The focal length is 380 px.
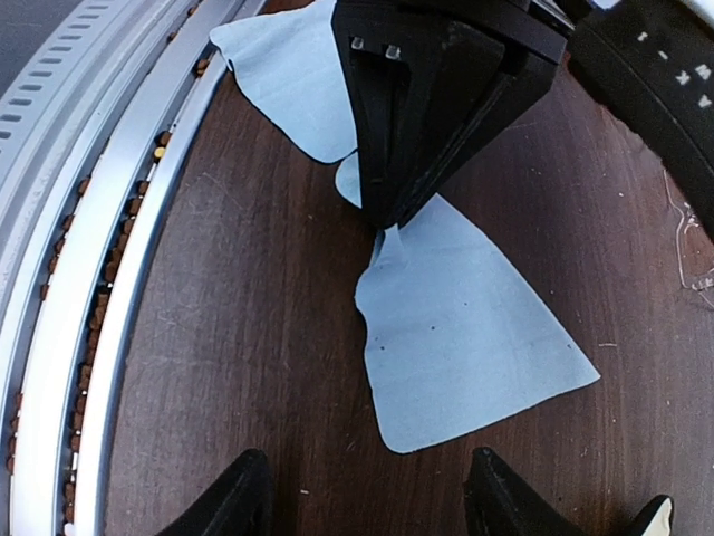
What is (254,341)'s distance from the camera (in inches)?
5.39

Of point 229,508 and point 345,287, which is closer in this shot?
point 229,508

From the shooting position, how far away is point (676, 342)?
0.701 feet

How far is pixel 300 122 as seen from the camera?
17.7 centimetres

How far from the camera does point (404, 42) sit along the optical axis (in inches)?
3.42

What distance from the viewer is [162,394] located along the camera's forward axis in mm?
120

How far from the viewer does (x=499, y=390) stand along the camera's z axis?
15.8 cm

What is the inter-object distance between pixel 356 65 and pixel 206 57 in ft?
0.38

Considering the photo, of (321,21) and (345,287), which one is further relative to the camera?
(321,21)

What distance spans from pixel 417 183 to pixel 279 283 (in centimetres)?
6.7

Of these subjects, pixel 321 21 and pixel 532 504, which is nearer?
pixel 532 504

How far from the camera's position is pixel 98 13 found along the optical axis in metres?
0.16

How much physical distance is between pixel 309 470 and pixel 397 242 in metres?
0.09

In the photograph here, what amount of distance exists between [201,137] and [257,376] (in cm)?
11.0

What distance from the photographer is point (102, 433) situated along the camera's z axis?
10.7 centimetres

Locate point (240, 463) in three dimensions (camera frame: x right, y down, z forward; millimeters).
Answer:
(-30, 48, 80)

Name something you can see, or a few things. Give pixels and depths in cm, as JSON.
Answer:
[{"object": "cloth", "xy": [469, 325], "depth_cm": 16.4}]

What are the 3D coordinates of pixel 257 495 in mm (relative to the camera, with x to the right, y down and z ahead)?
(-27, 60, 84)
